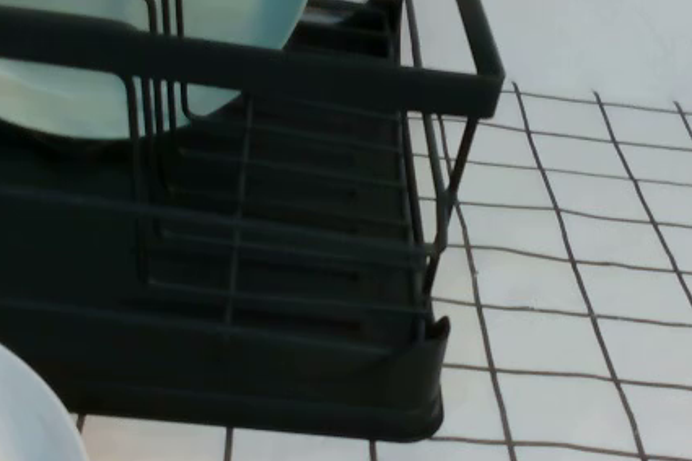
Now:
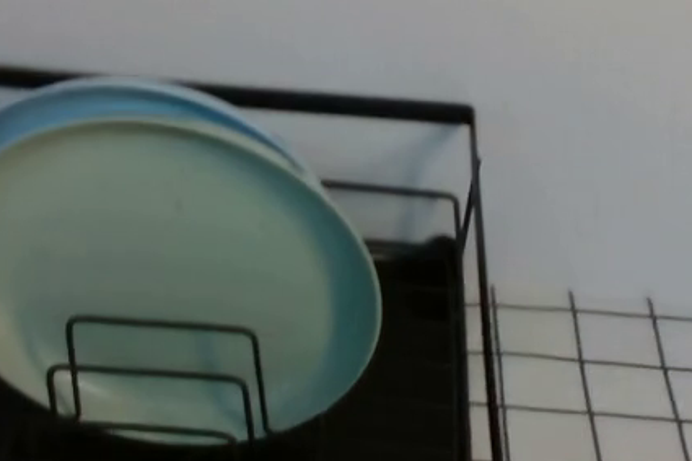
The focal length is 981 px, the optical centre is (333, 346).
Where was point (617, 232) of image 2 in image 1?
[562, 0]
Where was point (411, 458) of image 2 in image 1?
[351, 179]
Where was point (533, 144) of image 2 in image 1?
out of view
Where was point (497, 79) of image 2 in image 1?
out of view
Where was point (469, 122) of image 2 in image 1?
out of view
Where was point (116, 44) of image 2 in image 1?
out of view
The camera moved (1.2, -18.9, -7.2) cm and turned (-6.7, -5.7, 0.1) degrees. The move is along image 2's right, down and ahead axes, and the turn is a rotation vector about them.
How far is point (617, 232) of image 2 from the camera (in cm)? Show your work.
In image 1: (562, 0)
Lens distortion: small
Corrected for the turn = (562, 0) rotated by (6.7, 5.7, -0.1) degrees = (682, -149)
Disparity in y = -149 − 232 = -381 px
Pixels from centre = -149 − 346 = -495 px
Depth = (focal length × move down − pixels from centre × move ahead) ÷ disparity = (981 × (-18.9) − (-495) × (-7.2)) ÷ (-381) = (-18540.9 − 3564) ÷ (-381) = -22104.9 ÷ (-381) = 58.0 cm
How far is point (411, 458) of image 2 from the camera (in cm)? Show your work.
In image 1: (351, 179)
Lens distortion: small
Corrected for the turn = (351, 179) rotated by (6.7, 5.7, -0.1) degrees = (451, 56)
Disparity in y = 56 − 458 = -402 px
Pixels from centre = 56 − 346 = -290 px
Depth = (focal length × move down − pixels from centre × move ahead) ÷ disparity = (981 × (-18.9) − (-290) × (-7.2)) ÷ (-402) = (-18540.9 − 2088) ÷ (-402) = -20628.9 ÷ (-402) = 51.3 cm
